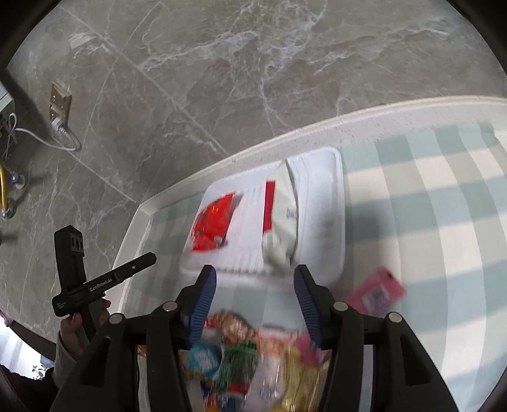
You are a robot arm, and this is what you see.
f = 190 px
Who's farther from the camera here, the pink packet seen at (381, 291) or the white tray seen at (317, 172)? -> the white tray
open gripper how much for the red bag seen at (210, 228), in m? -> 0.055 metres
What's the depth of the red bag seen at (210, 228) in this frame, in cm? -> 31.1 centimetres
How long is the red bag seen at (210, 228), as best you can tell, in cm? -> 9.4 centimetres
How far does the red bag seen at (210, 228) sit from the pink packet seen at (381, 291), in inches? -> 10.1 inches
